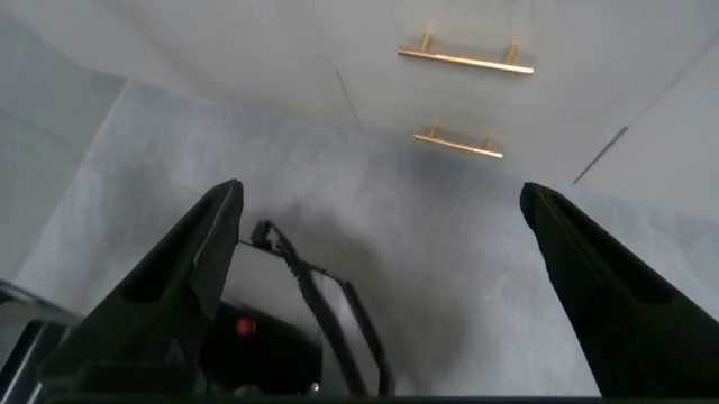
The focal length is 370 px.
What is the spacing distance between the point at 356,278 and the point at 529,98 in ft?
1.57

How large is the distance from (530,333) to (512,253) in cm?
14.8

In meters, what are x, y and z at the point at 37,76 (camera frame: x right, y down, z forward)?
(-0.780, -0.301, 0.884)

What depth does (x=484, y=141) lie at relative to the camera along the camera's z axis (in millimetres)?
592

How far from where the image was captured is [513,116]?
503 millimetres

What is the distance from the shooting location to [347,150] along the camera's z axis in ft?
2.74

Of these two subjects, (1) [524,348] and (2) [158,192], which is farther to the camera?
(2) [158,192]

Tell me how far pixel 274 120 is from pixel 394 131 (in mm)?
364

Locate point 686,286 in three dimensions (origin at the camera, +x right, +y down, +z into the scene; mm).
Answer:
(562, 148, 625)

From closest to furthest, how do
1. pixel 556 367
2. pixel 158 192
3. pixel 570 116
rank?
pixel 570 116, pixel 556 367, pixel 158 192

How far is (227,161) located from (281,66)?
39.0cm

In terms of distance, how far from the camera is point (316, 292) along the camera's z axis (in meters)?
0.54

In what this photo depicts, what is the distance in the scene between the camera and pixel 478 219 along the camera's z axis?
73.1cm

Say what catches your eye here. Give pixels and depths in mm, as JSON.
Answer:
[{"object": "grey floor", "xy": [472, 258], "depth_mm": 716}]

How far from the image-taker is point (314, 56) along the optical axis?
536 mm

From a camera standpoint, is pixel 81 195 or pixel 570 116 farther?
pixel 81 195

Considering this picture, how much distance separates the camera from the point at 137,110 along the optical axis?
1.03 meters

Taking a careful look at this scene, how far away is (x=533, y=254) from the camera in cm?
69.2
